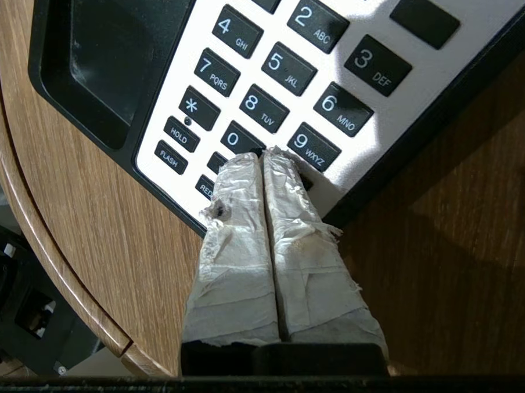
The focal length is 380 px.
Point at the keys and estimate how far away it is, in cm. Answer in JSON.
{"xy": [287, 71], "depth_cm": 11.1}
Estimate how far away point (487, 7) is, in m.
0.09
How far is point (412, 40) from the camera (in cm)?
9.4
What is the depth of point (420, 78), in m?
0.10
